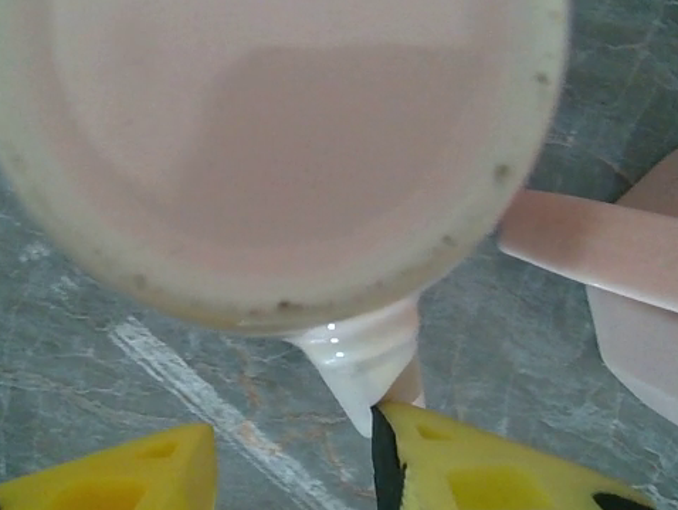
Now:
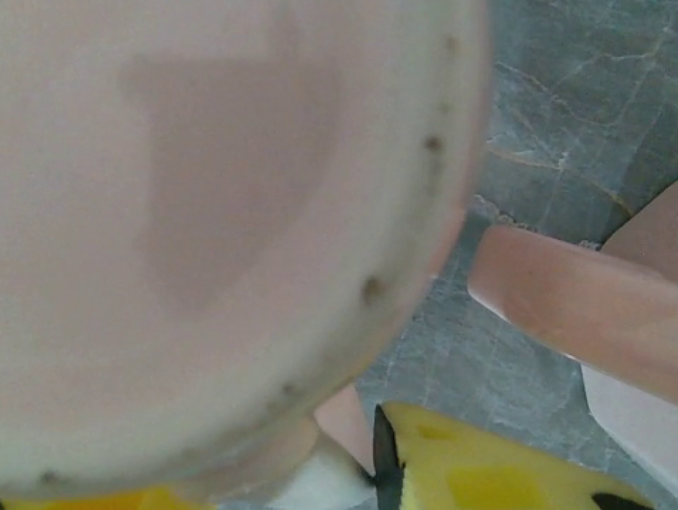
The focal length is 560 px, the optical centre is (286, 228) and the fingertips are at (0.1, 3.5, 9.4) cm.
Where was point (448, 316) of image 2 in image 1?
[476, 278]
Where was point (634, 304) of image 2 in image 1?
[653, 237]
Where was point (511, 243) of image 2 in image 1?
[539, 201]
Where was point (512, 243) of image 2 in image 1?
[540, 201]
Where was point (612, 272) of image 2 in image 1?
[631, 215]
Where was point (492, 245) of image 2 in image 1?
[522, 204]
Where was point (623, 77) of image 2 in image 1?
[621, 64]
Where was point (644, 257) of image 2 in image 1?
[652, 209]
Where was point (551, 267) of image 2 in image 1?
[577, 216]
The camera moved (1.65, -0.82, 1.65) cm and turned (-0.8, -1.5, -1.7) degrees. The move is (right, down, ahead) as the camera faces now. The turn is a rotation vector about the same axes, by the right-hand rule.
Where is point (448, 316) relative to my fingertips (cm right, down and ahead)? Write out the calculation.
Match in image 1: (476, 278)
Lens distortion: small
Corrected for the turn = (476, 278) rotated by (0.8, 1.5, 1.7) degrees = (491, 276)
Shift in x = 491 - 448 = 43 px
Pixels from centre = 491 - 286 = 205 px
Depth = (focal length * move right - pixels from centre * move ahead) / shift = (560 * 1.65 - 205 * 1.65) / 43 = (924 - 338.25) / 43 = 585.75 / 43 = 13.6 cm
Right of the camera = (x - centre x) * depth / focal length = (448 - 286) * 13.6 / 560 = 3.9 cm
Down from the camera = (y - centre y) * depth / focal length = (316 - 228) * 13.6 / 560 = 2.1 cm
From the fingertips = (right, down, depth) - fingertips = (3.9, 2.1, 13.6) - (0.1, 3.5, 9.4) = (3.8, -1.4, 4.2) cm
Would closing now pinch that exact spot? no
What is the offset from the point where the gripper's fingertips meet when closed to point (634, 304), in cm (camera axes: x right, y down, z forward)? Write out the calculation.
Match in image 1: (653, 237)
Lens distortion: small
Corrected for the turn = (653, 237) rotated by (0.8, 1.5, 1.7) degrees = (674, 241)
Shift in y = 241 - 304 = -63 px
Pixels from centre = 241 - 228 = 13 px
Depth = (focal length * move down - pixels from centre * move ahead) / shift = (560 * (-0.82) - 13 * 1.65) / (-63) = (-459.2 - 21.45) / (-63) = -480.65 / (-63) = 7.6 cm
Right of the camera = (x - centre x) * depth / focal length = (634 - 286) * 7.6 / 560 = 4.7 cm
Down from the camera = (y - centre y) * depth / focal length = (304 - 228) * 7.6 / 560 = 1.0 cm
From the fingertips = (right, down, depth) - fingertips = (4.7, 1.0, 7.6) - (0.1, 3.5, 9.4) = (4.6, -2.5, -1.8) cm
Would closing now pinch that exact spot? no
